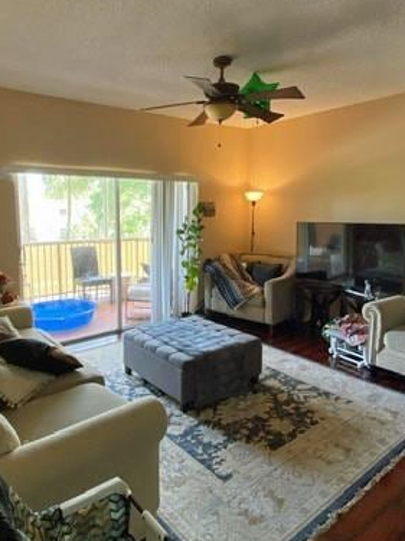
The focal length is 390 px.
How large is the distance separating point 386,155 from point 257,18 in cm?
263

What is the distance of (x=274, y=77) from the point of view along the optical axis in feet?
10.8

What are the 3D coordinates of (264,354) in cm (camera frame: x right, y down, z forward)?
(58, 81, 395)

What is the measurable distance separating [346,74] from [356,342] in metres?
2.27

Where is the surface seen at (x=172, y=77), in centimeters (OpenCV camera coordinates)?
(-26, -161, 314)

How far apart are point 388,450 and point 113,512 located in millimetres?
1865

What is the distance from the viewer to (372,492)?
219 centimetres

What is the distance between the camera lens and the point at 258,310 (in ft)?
15.2

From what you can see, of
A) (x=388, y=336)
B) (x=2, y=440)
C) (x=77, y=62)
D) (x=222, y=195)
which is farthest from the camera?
(x=222, y=195)

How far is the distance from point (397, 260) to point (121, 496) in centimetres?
338

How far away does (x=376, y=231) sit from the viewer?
3971 mm

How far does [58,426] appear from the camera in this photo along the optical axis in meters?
1.83

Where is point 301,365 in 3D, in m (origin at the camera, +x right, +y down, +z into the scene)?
(0.88, 0.85, 3.71)

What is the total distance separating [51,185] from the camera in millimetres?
4308

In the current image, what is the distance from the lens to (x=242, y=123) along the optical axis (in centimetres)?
505

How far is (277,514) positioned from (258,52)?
9.22 ft

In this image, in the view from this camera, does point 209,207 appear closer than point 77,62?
No

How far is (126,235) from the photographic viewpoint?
4.81 meters

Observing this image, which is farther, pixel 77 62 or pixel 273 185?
pixel 273 185

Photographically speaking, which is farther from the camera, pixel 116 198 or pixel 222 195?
pixel 222 195

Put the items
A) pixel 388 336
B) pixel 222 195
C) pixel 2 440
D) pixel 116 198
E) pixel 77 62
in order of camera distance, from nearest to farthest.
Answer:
pixel 2 440
pixel 77 62
pixel 388 336
pixel 116 198
pixel 222 195

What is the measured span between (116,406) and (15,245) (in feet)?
7.25

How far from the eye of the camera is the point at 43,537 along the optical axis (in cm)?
115
